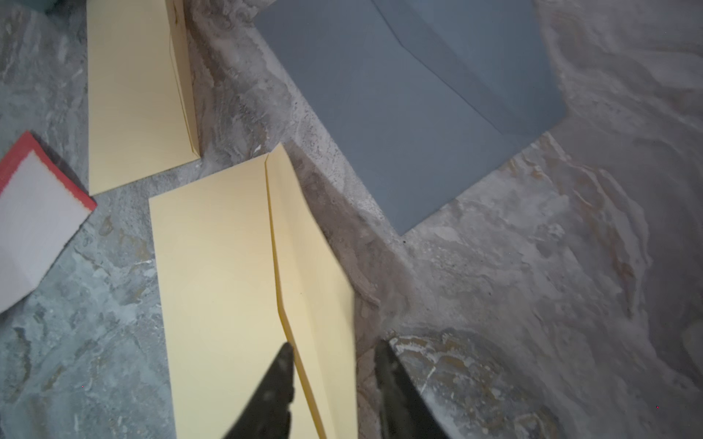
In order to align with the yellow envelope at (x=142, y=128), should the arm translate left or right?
left
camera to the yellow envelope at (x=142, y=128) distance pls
22.1 cm
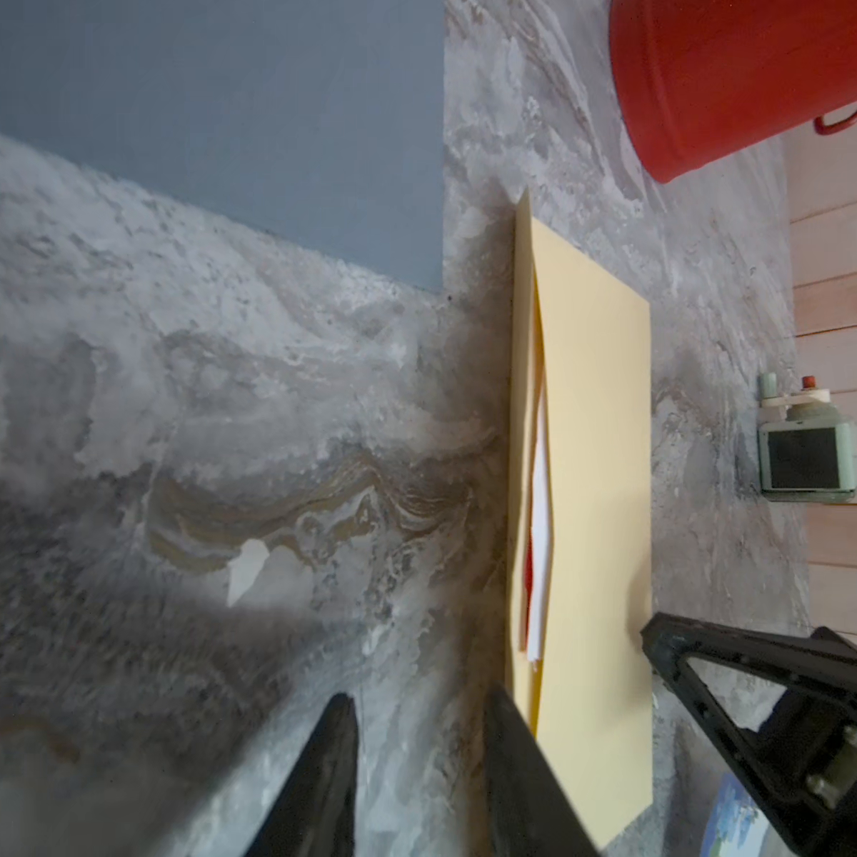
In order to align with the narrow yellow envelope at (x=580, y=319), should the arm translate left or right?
right
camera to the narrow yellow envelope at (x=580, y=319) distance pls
18.5 cm
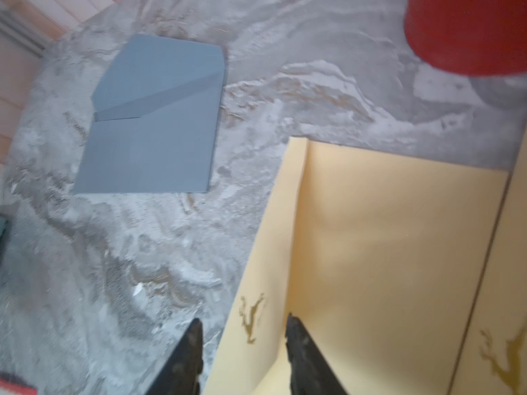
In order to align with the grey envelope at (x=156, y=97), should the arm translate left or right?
left
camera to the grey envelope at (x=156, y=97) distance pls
24.6 cm
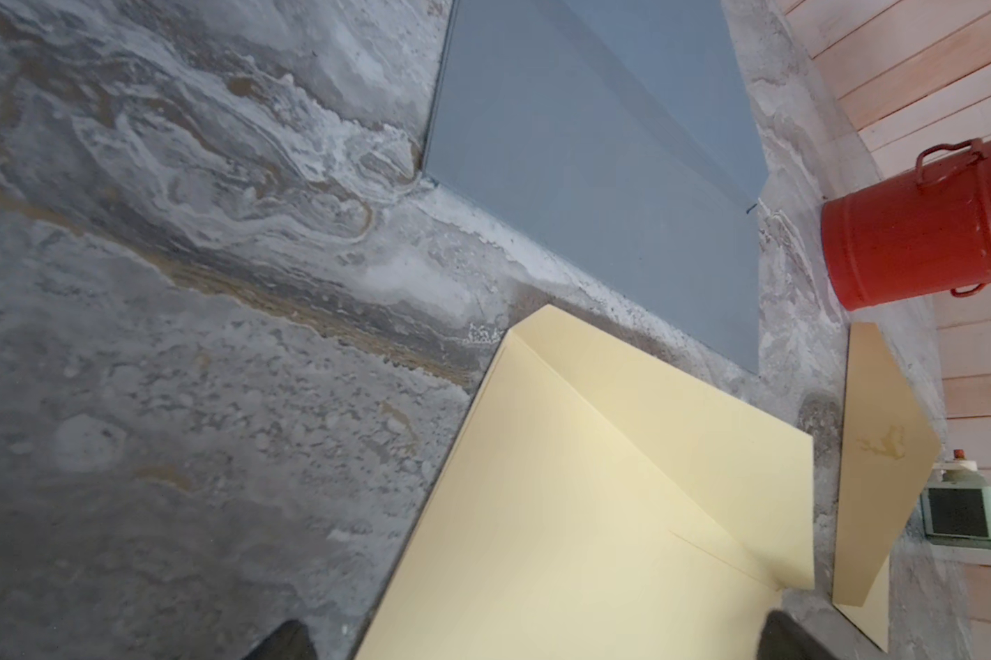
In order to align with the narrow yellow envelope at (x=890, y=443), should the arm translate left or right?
right
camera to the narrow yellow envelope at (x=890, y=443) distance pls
33.2 cm
